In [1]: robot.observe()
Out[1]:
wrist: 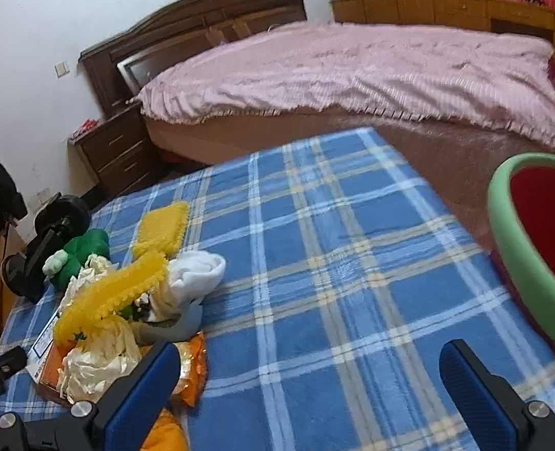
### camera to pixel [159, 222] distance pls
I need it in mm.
333

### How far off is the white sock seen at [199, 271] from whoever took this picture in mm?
216

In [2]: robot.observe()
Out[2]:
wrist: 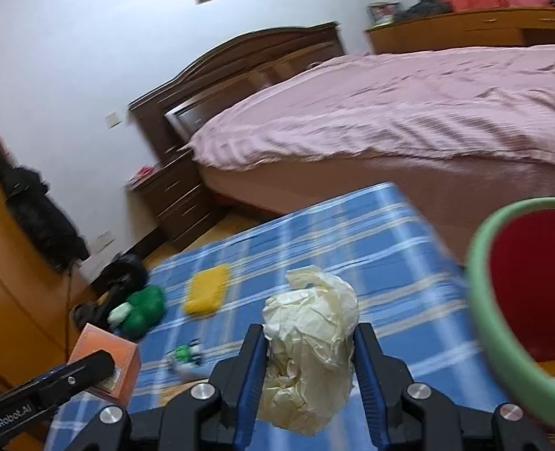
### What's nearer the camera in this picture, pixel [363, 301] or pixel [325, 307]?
pixel [325, 307]

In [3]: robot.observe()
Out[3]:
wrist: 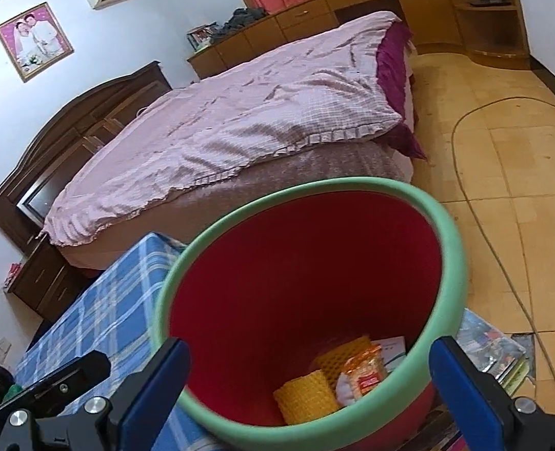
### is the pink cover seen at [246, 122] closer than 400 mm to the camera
No

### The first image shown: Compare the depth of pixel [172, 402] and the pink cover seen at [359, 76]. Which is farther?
pink cover seen at [359, 76]

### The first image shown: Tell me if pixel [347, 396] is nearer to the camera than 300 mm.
Yes

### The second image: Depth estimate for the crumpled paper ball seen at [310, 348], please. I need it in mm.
104

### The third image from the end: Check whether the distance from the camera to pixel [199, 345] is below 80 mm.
No

